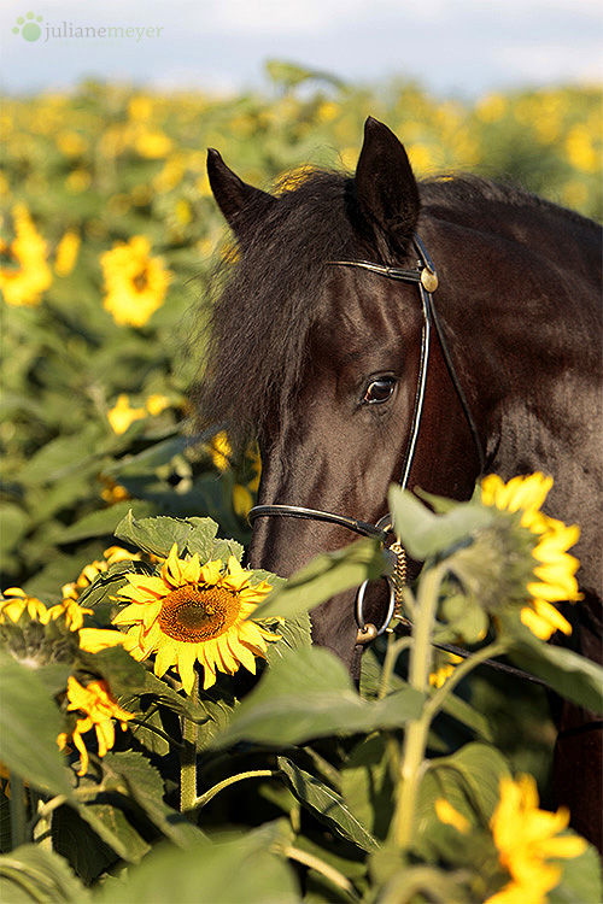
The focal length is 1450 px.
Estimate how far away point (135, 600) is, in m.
1.599
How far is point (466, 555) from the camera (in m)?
1.305
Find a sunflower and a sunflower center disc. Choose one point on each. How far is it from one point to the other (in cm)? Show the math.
Sunflower: pixel (542, 547), depth ≈ 135.0 cm
Sunflower center disc: pixel (198, 612), depth ≈ 159.3 cm
Difference across the image ≈ 34.7 cm
Depth difference = 159.3 - 135.0 = 24.3 cm
Distance = √(difference across the image² + depth difference²) = √(34.7² + 24.3²) = 42.4 cm
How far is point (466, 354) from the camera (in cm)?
198.4
